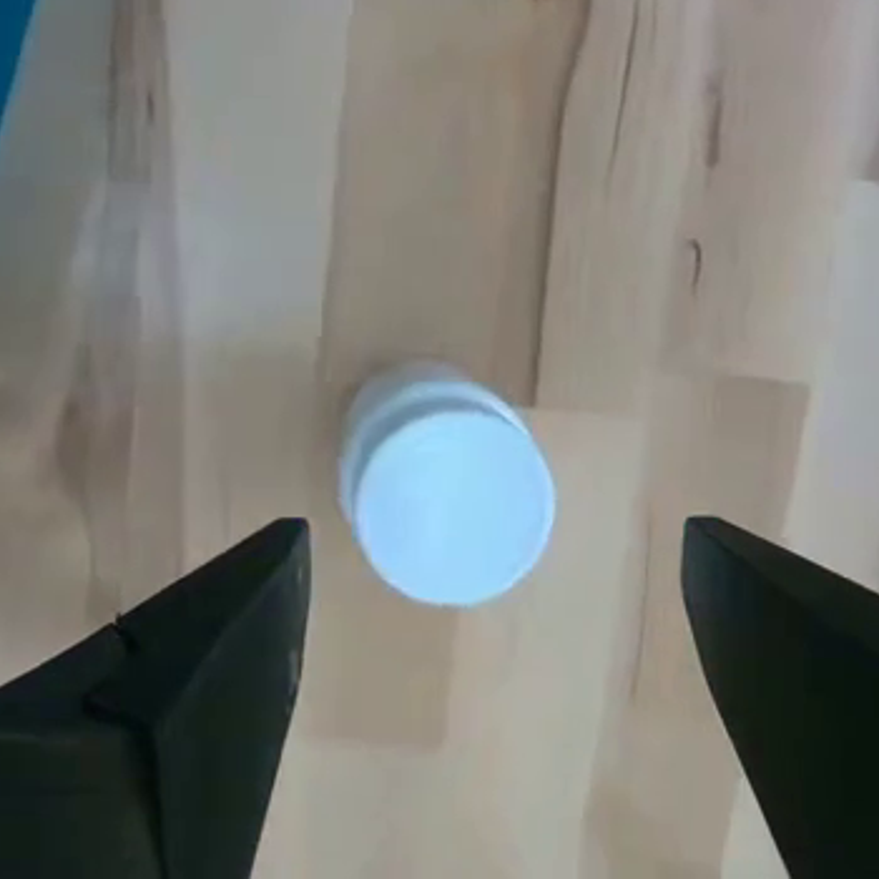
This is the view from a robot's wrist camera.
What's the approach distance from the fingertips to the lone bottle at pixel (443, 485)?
1.3 inches.
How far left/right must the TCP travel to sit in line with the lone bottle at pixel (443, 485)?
0.4 inches to the left.
